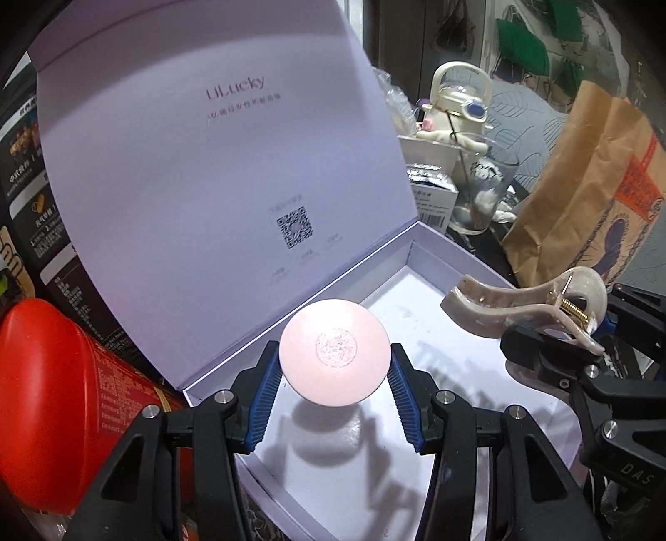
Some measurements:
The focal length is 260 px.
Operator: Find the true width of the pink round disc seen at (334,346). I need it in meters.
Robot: roughly 0.048 meters
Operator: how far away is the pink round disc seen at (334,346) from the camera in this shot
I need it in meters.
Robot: roughly 0.108 meters
